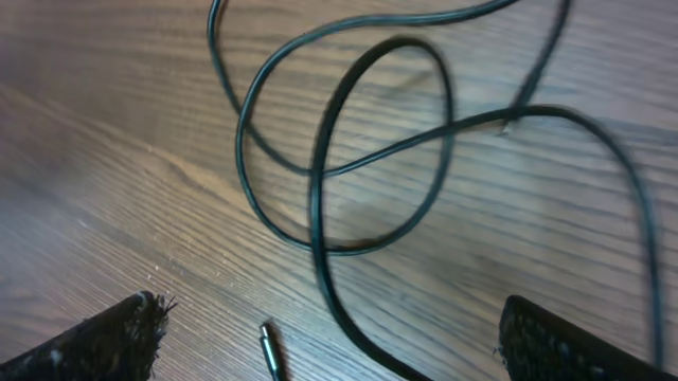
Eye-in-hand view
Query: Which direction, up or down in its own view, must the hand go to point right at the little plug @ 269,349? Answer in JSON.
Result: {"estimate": "down"}
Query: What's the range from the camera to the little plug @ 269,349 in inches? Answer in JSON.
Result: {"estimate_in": 9.0}
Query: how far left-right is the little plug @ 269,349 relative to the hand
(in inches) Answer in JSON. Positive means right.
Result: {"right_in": -1.8}
